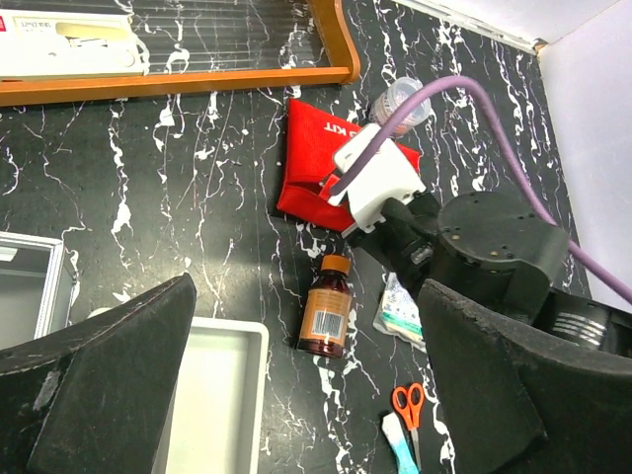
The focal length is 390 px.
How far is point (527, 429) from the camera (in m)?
0.074
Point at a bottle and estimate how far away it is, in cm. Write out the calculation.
Location: (323, 330)
Endpoints: (318, 355), (340, 255)
Apparent size = √((340 − 318)² + (355 − 255)²) = 102 px
Actual size ≈ 10.0 cm
Distance from the camera = focal length × actual size ÷ apparent size = 390 × 10.0 ÷ 102 = 38.2 cm
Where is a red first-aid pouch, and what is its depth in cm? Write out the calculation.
Location: (317, 133)
Endpoints: (314, 224), (326, 114)
Apparent size = √((326 − 314)² + (224 − 114)²) = 111 px
Actual size ≈ 12.8 cm
Distance from the camera = focal length × actual size ÷ apparent size = 390 × 12.8 ÷ 111 = 45.0 cm
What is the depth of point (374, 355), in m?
0.424
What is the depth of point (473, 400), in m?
0.099
